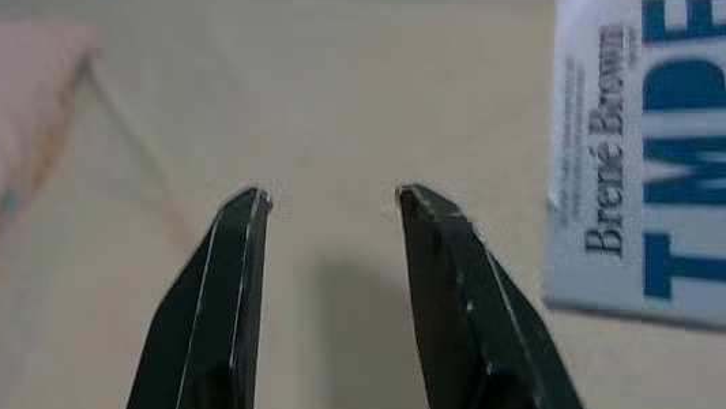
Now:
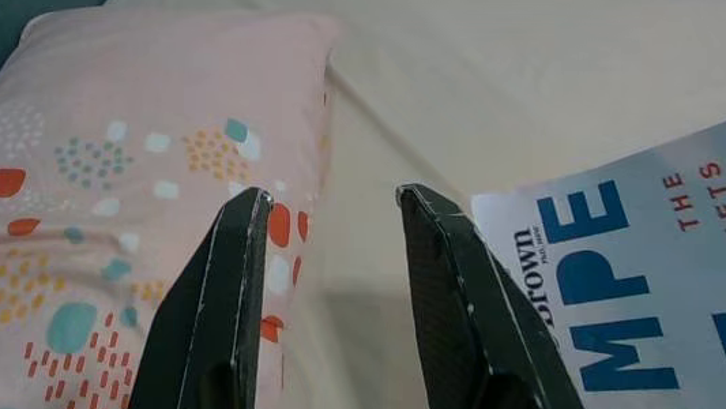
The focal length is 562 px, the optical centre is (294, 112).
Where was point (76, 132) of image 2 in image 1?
out of view
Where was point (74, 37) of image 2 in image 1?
out of view
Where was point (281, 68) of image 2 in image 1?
[1, 71]
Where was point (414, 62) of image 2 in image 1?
[179, 65]
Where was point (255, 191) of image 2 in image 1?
on the gripper
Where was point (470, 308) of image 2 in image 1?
on the gripper
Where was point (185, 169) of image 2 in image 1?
out of view
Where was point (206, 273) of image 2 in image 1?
on the gripper
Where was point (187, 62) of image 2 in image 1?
out of view
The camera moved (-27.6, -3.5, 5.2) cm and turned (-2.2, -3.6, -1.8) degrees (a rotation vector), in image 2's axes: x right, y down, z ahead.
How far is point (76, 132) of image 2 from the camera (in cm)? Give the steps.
Same point in image 1: out of view, so can't triangulate
Depth ~ 45.8 cm
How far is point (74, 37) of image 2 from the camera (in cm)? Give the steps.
Same point in image 1: out of view, so can't triangulate
Depth ~ 59.2 cm
